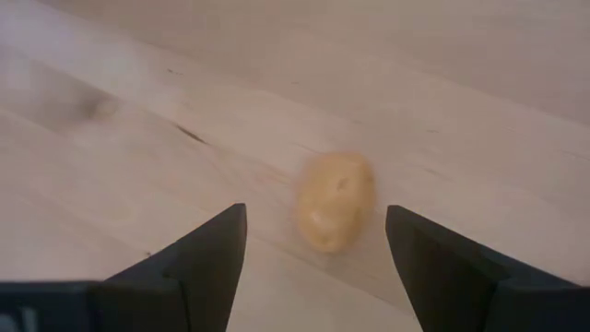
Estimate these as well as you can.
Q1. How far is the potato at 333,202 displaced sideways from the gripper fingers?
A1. 11 millimeters right

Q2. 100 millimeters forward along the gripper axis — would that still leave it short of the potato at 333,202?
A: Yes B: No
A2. B: No

